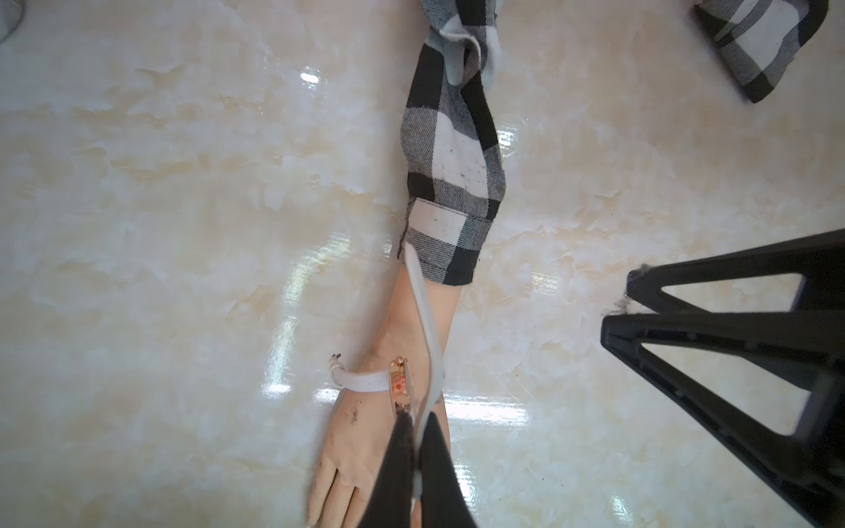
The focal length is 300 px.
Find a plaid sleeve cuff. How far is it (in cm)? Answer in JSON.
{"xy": [450, 141], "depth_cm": 16.9}
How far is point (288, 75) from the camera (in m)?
0.206
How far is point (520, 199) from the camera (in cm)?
24.0
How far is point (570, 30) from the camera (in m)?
0.241
